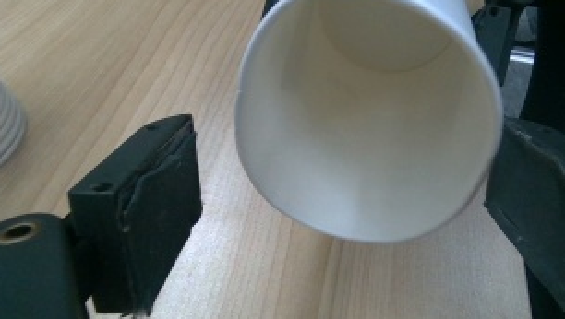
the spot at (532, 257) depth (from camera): 8.3 cm
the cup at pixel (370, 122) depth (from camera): 12.0 cm
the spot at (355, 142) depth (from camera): 11.5 cm
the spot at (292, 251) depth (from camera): 18.4 cm
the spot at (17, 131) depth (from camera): 22.1 cm
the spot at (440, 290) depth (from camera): 17.2 cm
